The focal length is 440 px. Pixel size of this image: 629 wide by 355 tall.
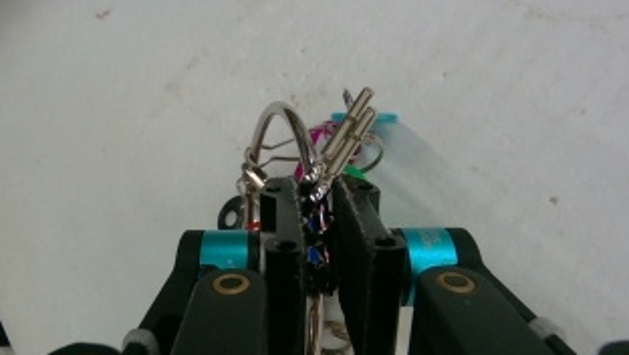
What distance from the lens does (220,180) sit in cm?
19.4

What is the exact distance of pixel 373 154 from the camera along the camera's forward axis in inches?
7.11

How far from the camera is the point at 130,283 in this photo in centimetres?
18.5

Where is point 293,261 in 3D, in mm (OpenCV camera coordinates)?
(-4, 15, 78)

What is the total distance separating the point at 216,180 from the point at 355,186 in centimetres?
10.0

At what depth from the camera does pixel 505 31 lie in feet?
0.620

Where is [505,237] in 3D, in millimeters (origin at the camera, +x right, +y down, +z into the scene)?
(64, 20, 155)

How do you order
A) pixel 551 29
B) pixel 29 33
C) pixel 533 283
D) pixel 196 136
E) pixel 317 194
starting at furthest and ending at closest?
pixel 29 33
pixel 196 136
pixel 551 29
pixel 533 283
pixel 317 194

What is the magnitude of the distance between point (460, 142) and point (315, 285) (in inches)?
3.90

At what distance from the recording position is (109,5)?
27.3 cm

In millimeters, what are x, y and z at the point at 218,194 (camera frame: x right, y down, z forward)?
(-43, 8, 192)

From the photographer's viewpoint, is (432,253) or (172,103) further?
(172,103)

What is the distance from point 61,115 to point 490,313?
0.254m

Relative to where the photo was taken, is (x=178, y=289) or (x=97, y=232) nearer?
(x=178, y=289)

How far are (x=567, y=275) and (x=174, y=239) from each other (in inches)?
5.84

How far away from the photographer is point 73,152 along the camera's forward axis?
0.228 m

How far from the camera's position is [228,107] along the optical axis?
21.1 centimetres

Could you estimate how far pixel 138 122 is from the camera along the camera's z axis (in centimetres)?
22.3

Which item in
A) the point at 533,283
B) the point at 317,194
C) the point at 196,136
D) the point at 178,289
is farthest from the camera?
the point at 196,136

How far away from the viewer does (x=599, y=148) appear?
0.160 meters

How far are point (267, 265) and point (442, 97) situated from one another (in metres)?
0.131

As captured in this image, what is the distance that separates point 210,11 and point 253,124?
8.4 cm

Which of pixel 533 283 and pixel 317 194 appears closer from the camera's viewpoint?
pixel 317 194
